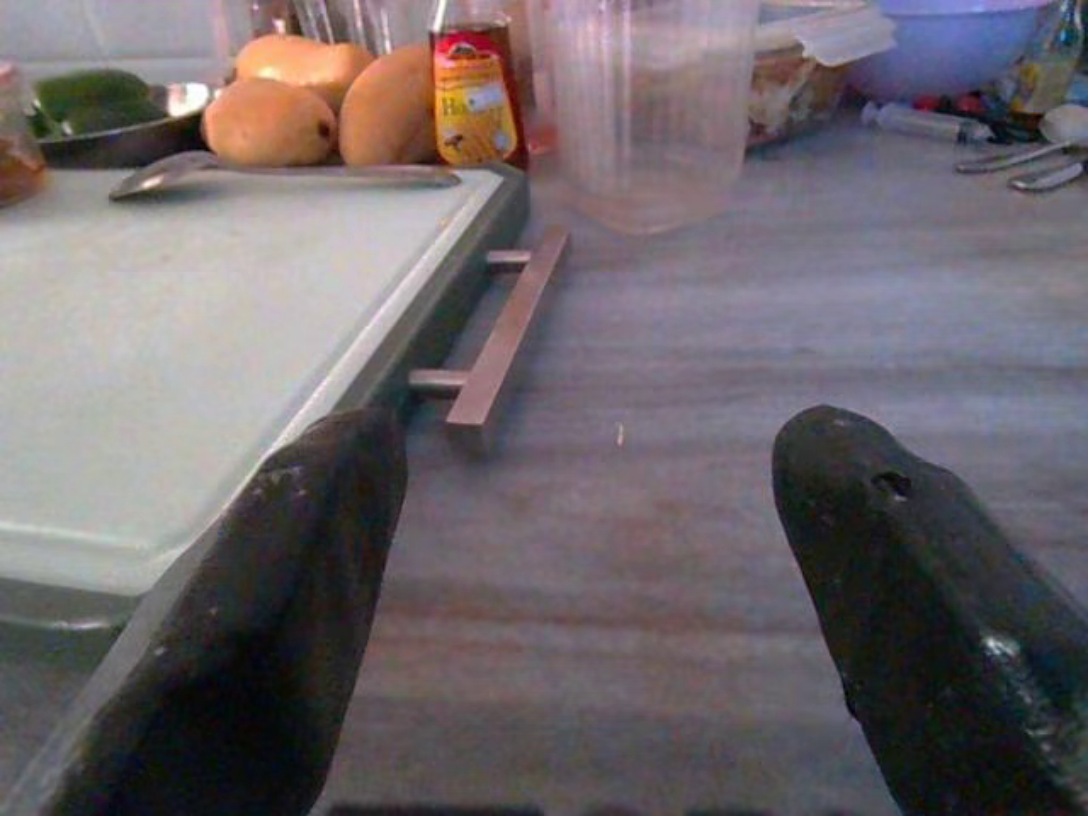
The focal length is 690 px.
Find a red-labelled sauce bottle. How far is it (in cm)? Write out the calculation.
Location: (473, 92)
Endpoints: (435, 87), (516, 83)
Apparent size = sqrt((516 - 435)^2 + (87 - 83)^2) = 81 px
True size: about 4.3 cm
Depth = focal length * true size / apparent size = 690 * 4.3 / 81 = 36.6 cm
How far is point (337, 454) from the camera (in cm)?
7.9
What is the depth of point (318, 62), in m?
0.431
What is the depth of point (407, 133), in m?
0.379
